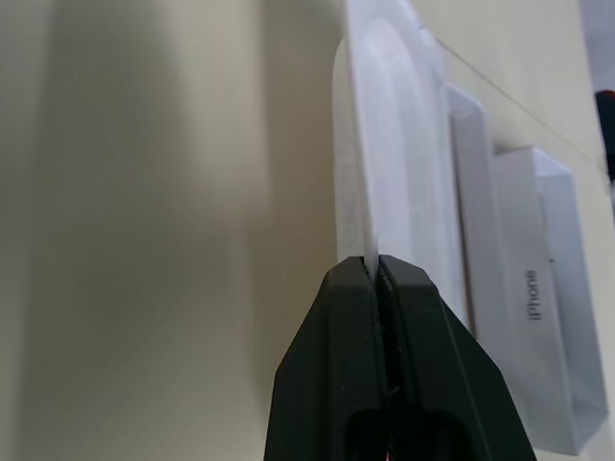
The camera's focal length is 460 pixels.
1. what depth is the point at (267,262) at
13.4 centimeters
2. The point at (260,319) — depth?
12.9 centimeters
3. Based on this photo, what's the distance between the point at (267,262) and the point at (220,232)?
1.8 centimeters
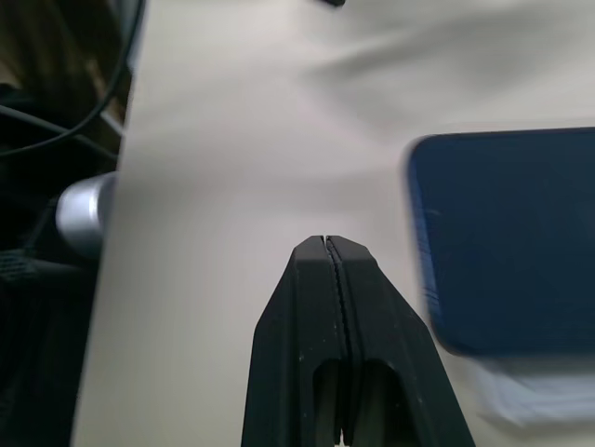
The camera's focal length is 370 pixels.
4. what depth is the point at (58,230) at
27.5 centimeters
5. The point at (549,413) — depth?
11.2 centimeters
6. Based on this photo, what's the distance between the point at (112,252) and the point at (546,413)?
18.8 centimeters
